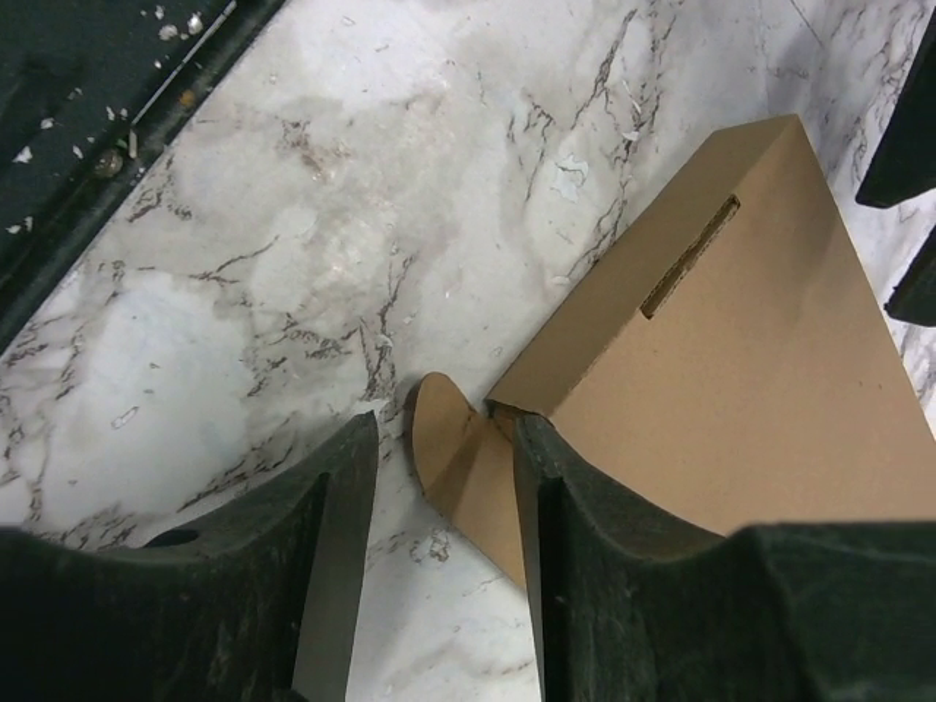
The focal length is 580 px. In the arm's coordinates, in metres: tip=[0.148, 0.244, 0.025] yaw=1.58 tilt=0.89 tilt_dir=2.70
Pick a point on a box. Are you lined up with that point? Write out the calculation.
Box: pixel (720, 366)
Spot straight below the gripper: (426, 416)
Offset right in the image ≈ 0.077 m
Offset up in the image ≈ 0.012 m
Image right, in the arm's axes = (cos(yaw), sin(yaw)) = (cos(1.58), sin(1.58)) = (-0.009, 1.000)
Image up, in the arm's axes = (-sin(yaw), cos(yaw)) = (-1.000, -0.009)
Move = offset right * image right + offset up * image up = 0.077 * (-0.009, 1.000) + 0.012 * (-1.000, -0.009) = (-0.013, 0.077) m
Target = tip + move = (0.148, 0.244) + (-0.013, 0.077) = (0.135, 0.321) m
Length of the move = sqrt((-0.013)^2 + 0.077^2) = 0.078 m
Lined up (within 0.02 m)? 0.078 >= 0.02, so no
